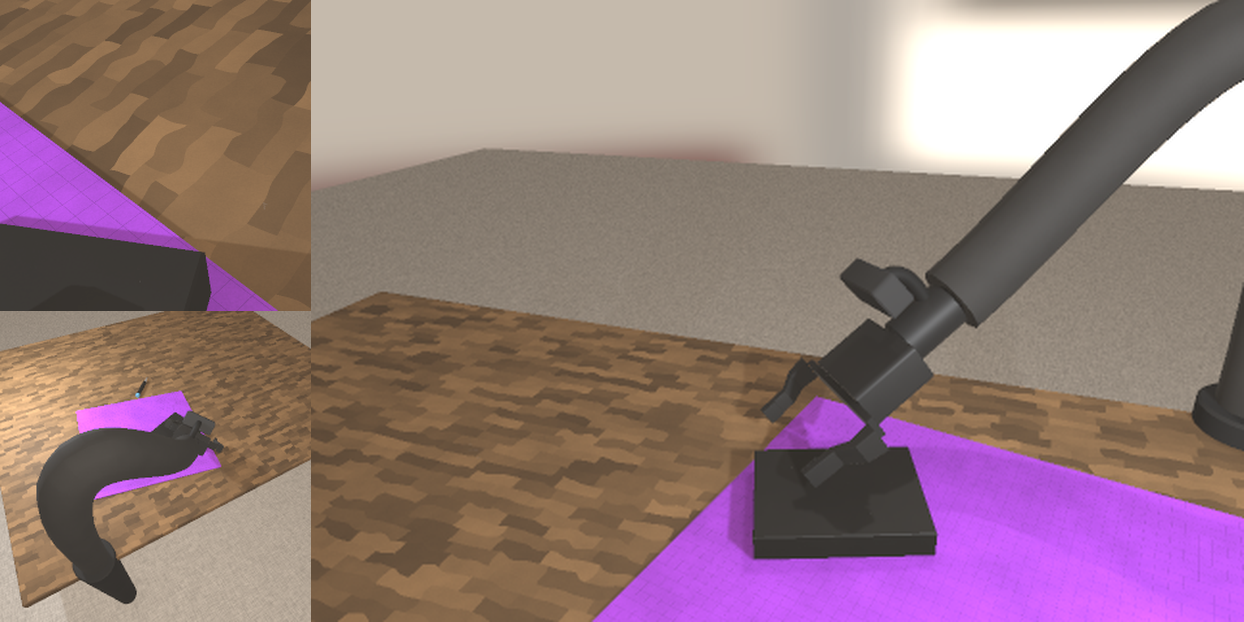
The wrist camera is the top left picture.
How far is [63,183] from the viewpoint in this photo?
21.0cm

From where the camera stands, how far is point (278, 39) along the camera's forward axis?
0.887ft

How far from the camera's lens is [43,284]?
14.8 cm

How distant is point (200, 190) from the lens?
7.82 inches

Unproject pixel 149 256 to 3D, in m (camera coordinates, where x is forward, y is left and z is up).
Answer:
(0.150, 0.002, -0.028)

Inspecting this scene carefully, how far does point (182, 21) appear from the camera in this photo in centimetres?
30.2

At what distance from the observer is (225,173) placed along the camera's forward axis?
8.01 inches

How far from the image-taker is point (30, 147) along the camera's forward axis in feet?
0.757

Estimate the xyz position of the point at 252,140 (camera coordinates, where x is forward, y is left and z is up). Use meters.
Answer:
(0.215, -0.039, 0.006)

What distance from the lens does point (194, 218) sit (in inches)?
7.43

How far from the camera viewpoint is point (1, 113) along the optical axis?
254 mm

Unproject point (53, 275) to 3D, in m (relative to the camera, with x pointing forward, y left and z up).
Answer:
(0.150, 0.028, -0.033)
